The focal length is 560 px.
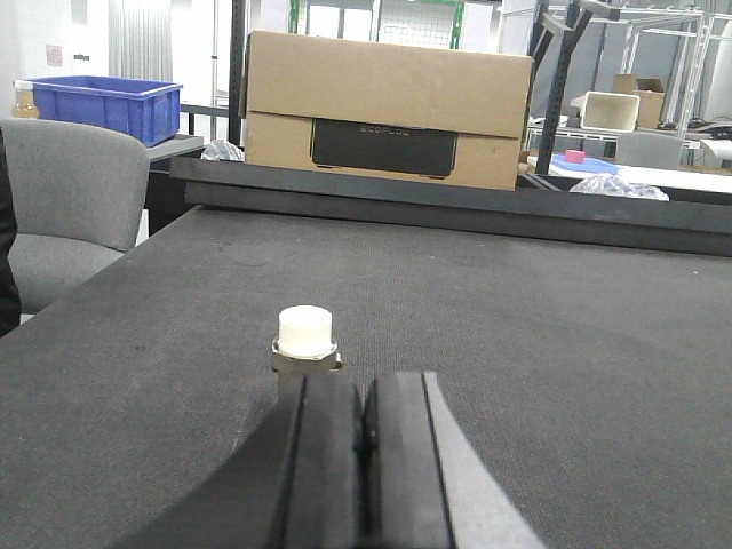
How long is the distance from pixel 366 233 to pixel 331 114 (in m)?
0.207

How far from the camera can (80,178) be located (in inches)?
45.29

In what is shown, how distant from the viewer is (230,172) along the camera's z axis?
921 mm

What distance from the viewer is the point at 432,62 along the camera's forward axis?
90.3cm

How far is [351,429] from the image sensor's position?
3.54 inches

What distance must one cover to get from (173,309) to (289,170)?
1.346ft

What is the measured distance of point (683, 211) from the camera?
0.933m

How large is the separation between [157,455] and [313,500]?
1.030 feet

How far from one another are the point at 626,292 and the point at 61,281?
103.2 cm

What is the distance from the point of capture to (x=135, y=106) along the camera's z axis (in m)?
1.463

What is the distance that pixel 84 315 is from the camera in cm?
53.5

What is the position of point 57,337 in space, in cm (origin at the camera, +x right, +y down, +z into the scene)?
(-25.5, 7.7, 48.8)

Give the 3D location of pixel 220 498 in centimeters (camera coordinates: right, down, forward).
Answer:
(-1.8, 3.3, 7.4)

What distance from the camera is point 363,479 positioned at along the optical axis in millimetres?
81

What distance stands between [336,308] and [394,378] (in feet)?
1.628

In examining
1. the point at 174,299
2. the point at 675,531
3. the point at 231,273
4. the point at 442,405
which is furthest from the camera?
the point at 231,273

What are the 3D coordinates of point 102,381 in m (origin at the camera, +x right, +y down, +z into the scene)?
(-0.189, 0.100, 0.427)

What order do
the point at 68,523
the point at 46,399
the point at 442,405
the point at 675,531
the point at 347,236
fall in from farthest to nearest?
the point at 347,236 → the point at 46,399 → the point at 675,531 → the point at 68,523 → the point at 442,405

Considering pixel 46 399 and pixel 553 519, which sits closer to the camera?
pixel 553 519

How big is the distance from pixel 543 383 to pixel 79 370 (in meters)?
0.378

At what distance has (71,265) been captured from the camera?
3.767ft

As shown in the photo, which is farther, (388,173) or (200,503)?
(388,173)

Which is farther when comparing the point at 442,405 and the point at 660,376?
the point at 660,376
